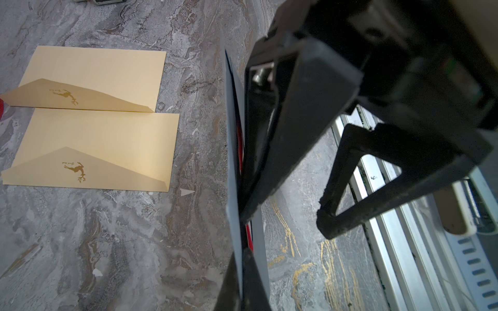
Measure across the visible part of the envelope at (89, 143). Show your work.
True size: about 11.0 cm
Endpoints: (88, 188), (91, 110)
Apparent size = sqrt((91 - 88)^2 + (188 - 110)^2) = 78 px
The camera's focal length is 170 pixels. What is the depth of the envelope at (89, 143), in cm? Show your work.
Distance from the camera = focal length * true size / apparent size = 170 * 11.0 / 78 = 24.0 cm
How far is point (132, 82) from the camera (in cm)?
27.6
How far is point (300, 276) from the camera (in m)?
0.21
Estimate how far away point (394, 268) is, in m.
0.21
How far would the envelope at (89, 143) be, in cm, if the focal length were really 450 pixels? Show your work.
Distance from the camera = focal length * true size / apparent size = 450 * 11.0 / 78 = 63.5 cm
